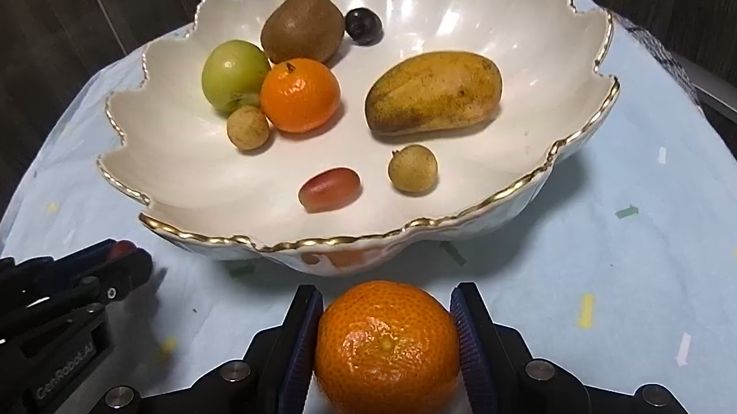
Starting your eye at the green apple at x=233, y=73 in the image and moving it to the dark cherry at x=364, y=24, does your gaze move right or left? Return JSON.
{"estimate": "right"}
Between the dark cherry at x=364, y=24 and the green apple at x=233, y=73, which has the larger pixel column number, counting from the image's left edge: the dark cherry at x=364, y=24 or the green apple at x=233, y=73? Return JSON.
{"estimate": "the dark cherry"}
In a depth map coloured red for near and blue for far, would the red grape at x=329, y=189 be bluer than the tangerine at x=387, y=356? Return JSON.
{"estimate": "yes"}
